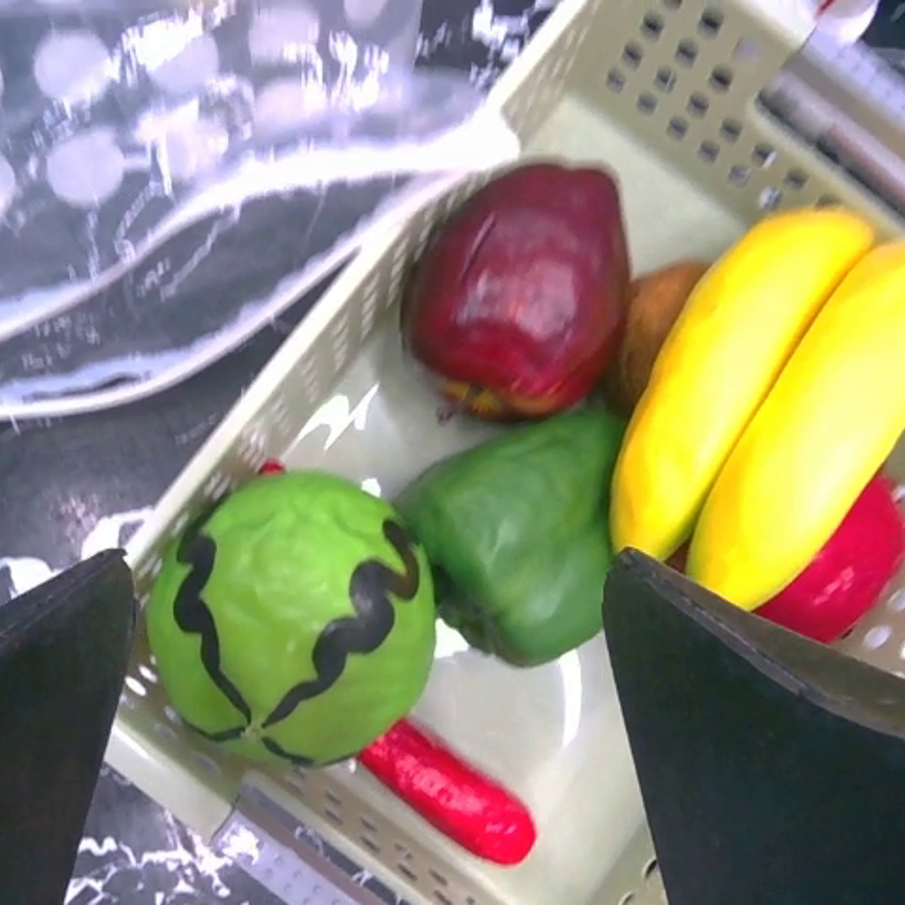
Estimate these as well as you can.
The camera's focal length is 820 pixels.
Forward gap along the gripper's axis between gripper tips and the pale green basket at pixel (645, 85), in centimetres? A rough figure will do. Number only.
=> 21
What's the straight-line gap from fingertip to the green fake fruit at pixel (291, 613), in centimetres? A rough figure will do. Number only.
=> 5
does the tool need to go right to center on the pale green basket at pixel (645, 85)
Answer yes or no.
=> Yes.
